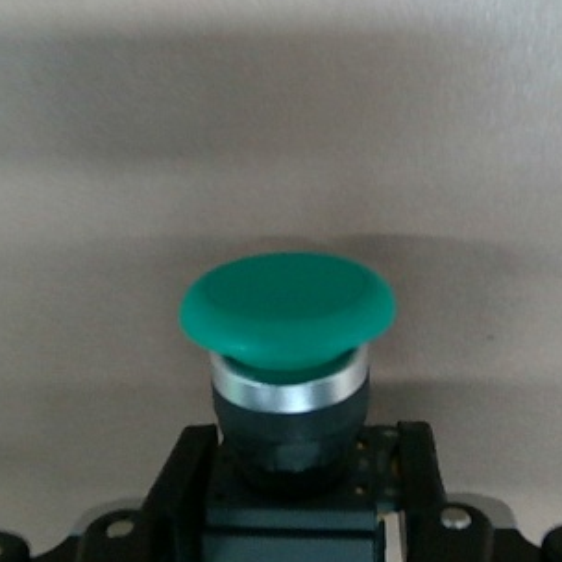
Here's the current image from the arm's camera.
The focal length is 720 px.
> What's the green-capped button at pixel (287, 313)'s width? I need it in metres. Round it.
0.04 metres
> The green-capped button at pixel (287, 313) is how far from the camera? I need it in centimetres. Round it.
12 centimetres
